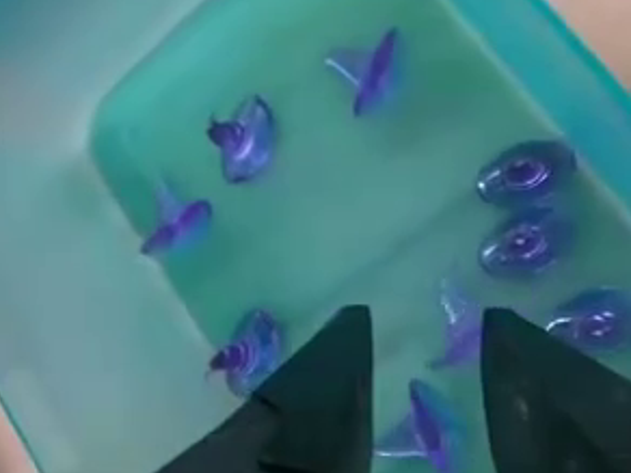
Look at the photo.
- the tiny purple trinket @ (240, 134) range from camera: 19 centimetres.
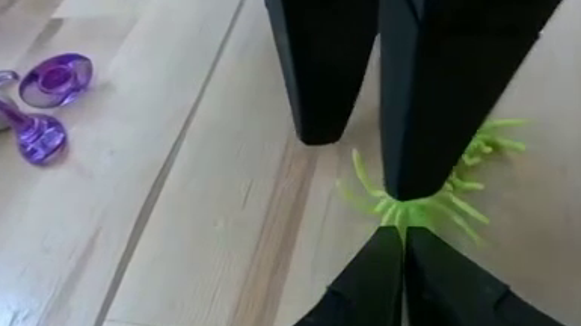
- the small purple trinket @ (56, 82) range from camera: 16 centimetres.
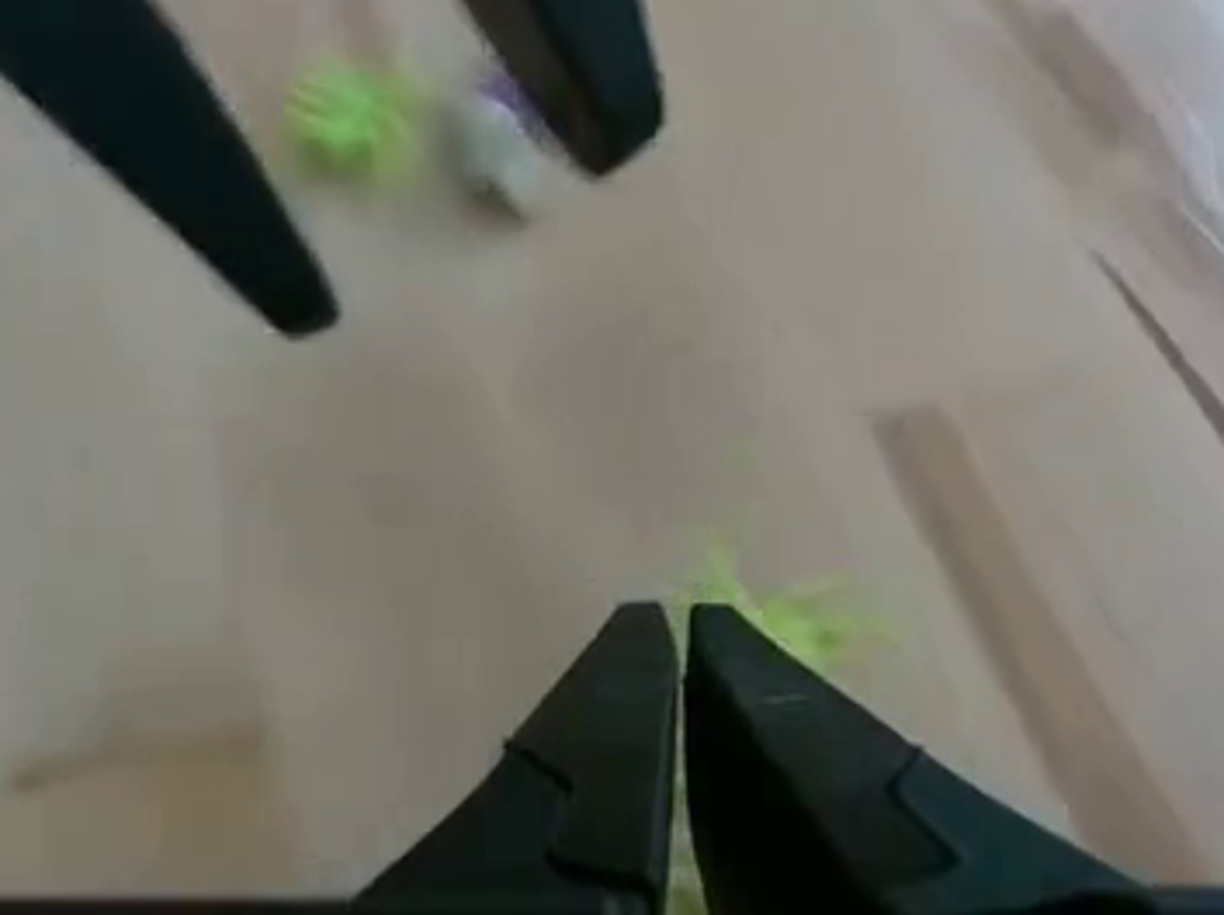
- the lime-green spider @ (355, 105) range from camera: 19 centimetres.
